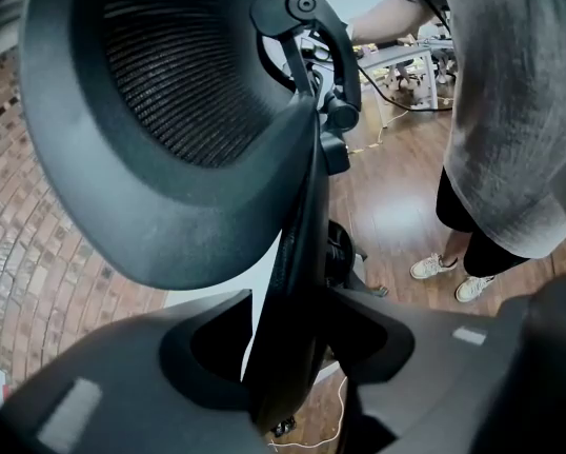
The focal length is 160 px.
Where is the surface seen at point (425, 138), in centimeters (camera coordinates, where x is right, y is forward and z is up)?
(137.6, 106.2, 81.7)

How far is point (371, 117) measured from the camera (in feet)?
5.52

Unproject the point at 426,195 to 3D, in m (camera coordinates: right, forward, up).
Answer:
(1.029, 0.885, 0.203)

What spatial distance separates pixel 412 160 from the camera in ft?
3.48

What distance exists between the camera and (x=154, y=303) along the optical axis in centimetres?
58.1

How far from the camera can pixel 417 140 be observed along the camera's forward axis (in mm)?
1113

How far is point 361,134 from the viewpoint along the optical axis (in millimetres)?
1625

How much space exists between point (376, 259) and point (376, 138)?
1.38 metres

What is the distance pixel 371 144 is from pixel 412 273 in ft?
4.48

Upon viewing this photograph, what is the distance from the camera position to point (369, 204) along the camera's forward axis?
114.3 cm

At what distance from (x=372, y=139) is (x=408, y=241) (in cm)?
126.1

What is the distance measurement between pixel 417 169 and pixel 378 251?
789mm

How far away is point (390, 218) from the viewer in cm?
99.3

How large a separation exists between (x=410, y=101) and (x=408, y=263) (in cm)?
221.9

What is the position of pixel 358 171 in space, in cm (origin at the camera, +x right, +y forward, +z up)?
(72.9, 138.1, 53.1)

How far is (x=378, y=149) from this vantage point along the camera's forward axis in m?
1.36

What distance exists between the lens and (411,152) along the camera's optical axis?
3.619 feet

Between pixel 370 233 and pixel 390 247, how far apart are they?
17.2cm
